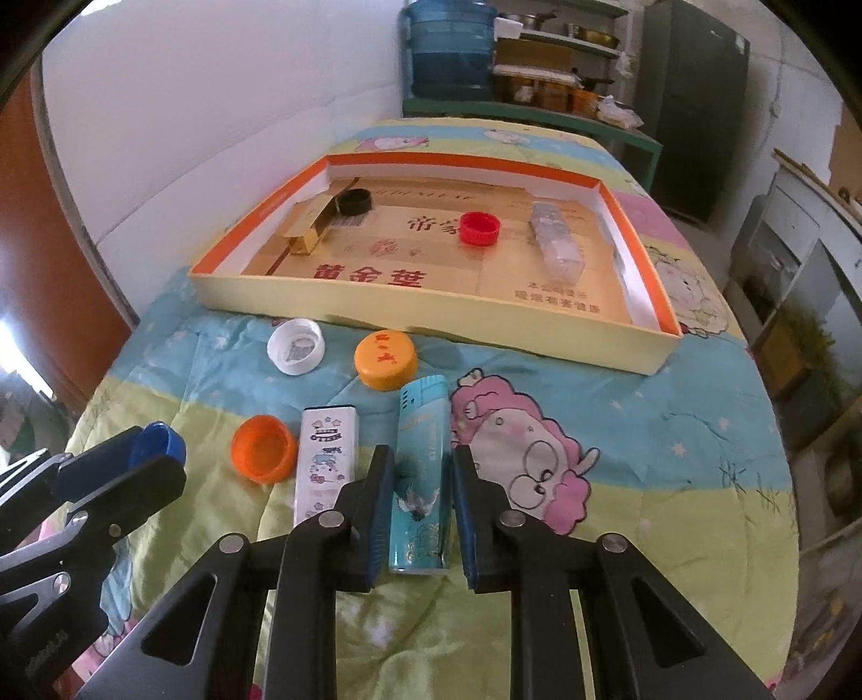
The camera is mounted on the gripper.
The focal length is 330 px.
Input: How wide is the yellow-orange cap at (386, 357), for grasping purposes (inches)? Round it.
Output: Best guess: 1 inch.
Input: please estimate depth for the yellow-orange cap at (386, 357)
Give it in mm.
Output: I'd estimate 154 millimeters.
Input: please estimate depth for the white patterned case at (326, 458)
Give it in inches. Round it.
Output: Looks like 5 inches.
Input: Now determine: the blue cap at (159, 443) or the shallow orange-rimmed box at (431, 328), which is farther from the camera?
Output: The shallow orange-rimmed box is farther.
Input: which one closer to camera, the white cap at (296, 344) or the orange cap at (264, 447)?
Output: I'd say the orange cap.
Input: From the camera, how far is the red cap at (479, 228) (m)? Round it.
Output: Approximately 0.23 meters.
